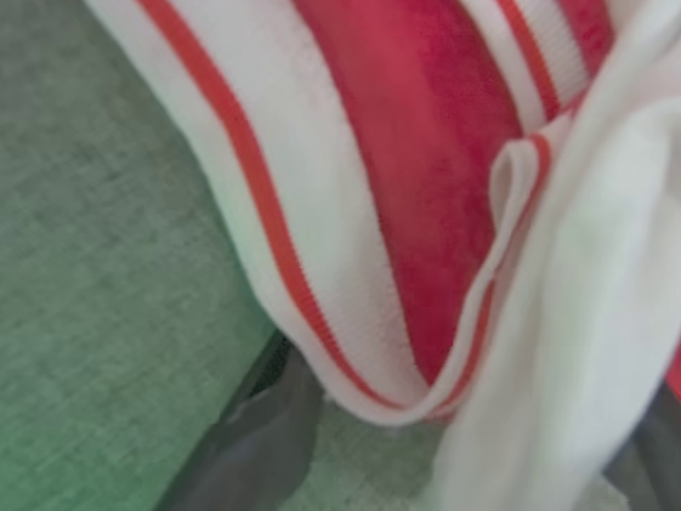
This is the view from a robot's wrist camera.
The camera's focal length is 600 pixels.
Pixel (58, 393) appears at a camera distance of 10.1 cm.
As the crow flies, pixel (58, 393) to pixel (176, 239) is 2.9 cm.
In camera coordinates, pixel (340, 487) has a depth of 11.2 cm.
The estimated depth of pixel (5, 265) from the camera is 9.8 cm.
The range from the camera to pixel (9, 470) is 10.2 cm.
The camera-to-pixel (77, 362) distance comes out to 10.1 cm.
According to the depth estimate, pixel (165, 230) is 10.1 cm from the camera.
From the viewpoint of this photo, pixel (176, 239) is 10.1 cm away.
